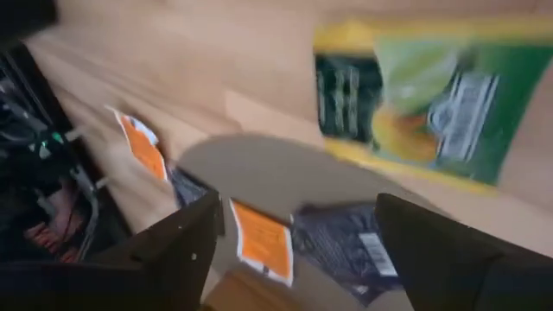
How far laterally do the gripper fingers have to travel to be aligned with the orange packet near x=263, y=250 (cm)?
2.0 centimeters left
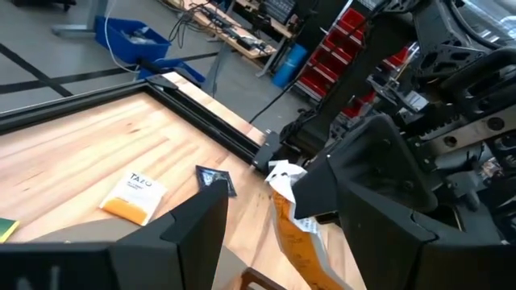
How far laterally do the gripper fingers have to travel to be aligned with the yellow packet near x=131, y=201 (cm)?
19.6 centimeters left
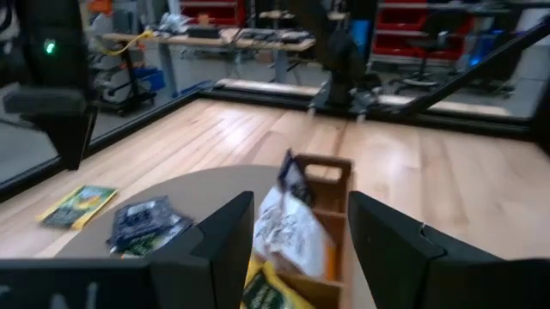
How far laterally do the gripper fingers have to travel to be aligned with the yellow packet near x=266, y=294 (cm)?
1.7 centimeters left
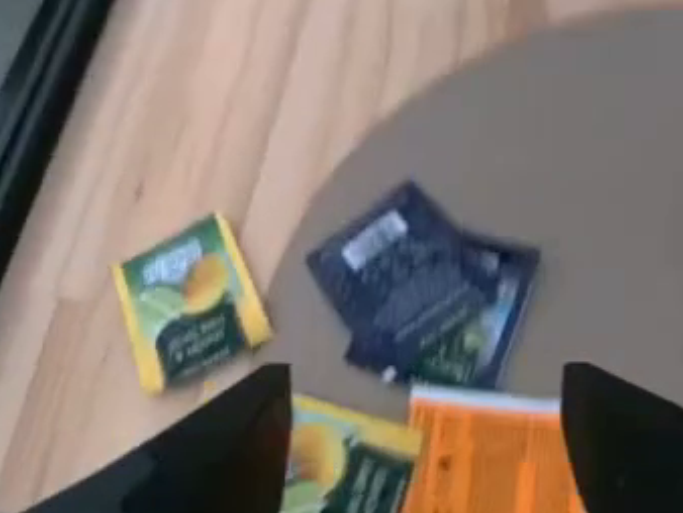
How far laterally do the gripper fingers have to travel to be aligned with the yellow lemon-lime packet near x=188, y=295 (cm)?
9.8 centimeters left
